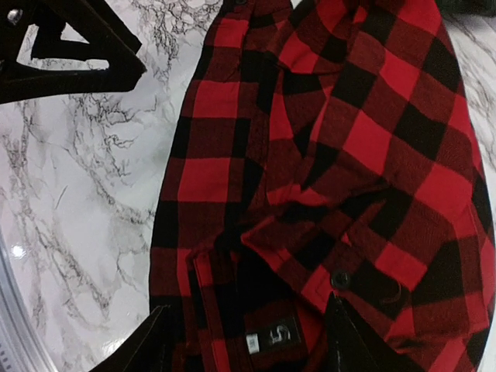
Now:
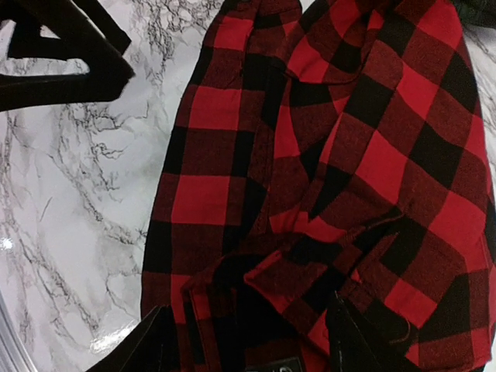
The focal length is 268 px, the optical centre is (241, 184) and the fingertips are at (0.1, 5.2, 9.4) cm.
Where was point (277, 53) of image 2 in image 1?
[269, 47]
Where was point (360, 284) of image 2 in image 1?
[350, 246]
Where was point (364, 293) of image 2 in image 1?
[354, 254]
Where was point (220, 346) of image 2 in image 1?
[221, 311]
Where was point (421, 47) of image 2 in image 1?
[402, 35]
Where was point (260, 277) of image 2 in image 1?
[255, 235]
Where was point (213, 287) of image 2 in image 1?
[216, 256]
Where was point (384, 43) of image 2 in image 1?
[367, 33]
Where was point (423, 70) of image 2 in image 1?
[405, 56]
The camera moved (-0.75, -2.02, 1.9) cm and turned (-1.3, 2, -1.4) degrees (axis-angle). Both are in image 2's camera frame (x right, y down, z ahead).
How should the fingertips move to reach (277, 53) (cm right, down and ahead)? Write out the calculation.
Match in image 1: (269, 47)
Lens distortion: large, but it mostly cancels out here
With the camera's turn undone = (269, 47) rotated by (1.3, -2, 1.4) degrees = (263, 40)
Parallax in x = 263 - 277 = -14 px
Pixels from centre = 263 - 241 = 22 px
Depth = (focal length · move right - pixels from centre · move ahead) / parallax = (268 · (-0.75) - 22 · 1.9) / (-14) = (-201 - 41.8) / (-14) = -242.8 / (-14) = 17.3 cm
Right of the camera ≈ 2.6 cm
Down from the camera ≈ -9.2 cm
Offset = (right, down, depth) - fingertips = (2.6, -9.2, 17.3) - (0.1, 5.2, 9.4) = (2.5, -14.4, 7.9) cm
Between the fingers? no
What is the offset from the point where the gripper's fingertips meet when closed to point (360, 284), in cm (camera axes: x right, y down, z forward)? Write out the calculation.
Match in image 1: (350, 246)
Lens distortion: too large to triangulate
Estimated depth ≈ 13.0 cm
Right of the camera ≈ 6.5 cm
Down from the camera ≈ 5.5 cm
Offset = (right, down, depth) - fingertips = (6.5, 5.5, 13.0) - (0.1, 5.2, 9.4) = (6.4, 0.3, 3.6) cm
Between the fingers? no
